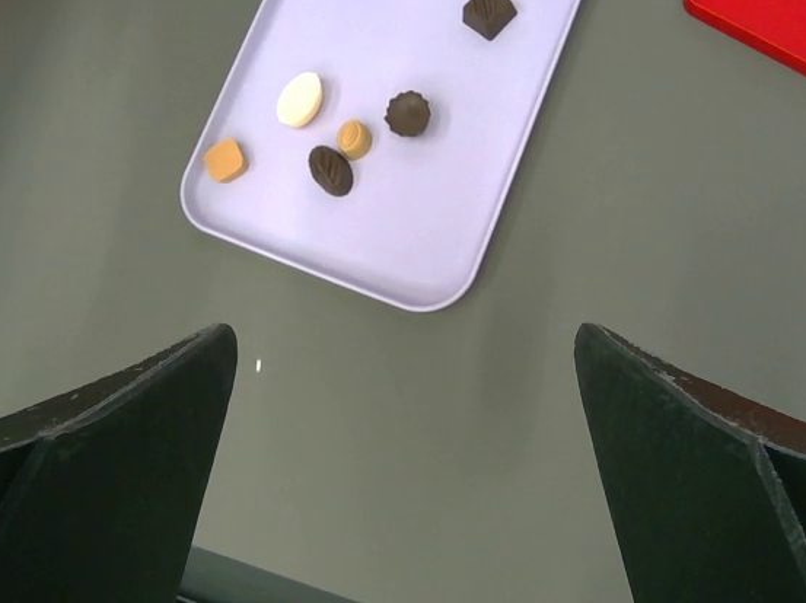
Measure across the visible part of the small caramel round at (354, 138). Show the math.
True size: about 2.6 cm
Endpoints: (354, 120), (354, 159)
Size in pixels = 159 - 120 = 39 px
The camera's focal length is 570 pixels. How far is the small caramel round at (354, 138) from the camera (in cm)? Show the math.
Distance = focal length * true size / size in pixels = 570 * 2.6 / 39 = 38.0 cm
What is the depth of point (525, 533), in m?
0.31
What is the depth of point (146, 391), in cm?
9.9
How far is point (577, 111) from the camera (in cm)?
35.5
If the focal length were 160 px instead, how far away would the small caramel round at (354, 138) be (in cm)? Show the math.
Distance = focal length * true size / size in pixels = 160 * 2.6 / 39 = 10.7 cm
